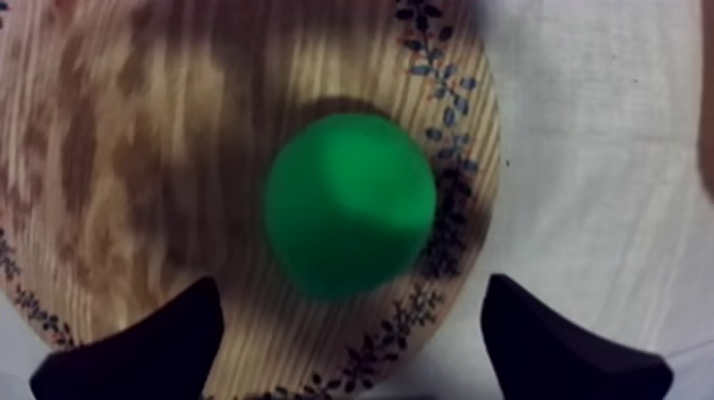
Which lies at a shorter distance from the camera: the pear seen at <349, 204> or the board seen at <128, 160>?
the pear
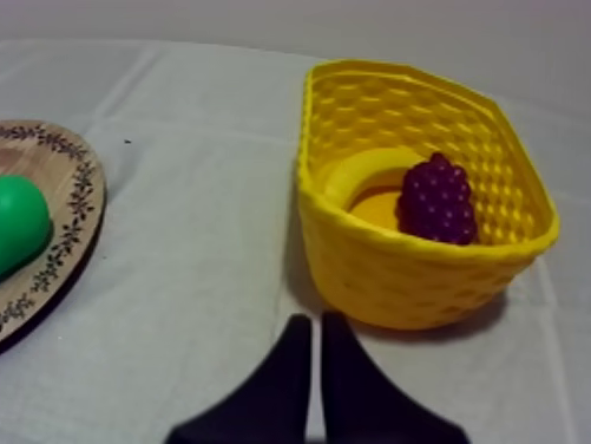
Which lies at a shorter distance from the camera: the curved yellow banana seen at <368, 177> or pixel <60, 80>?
the curved yellow banana seen at <368, 177>
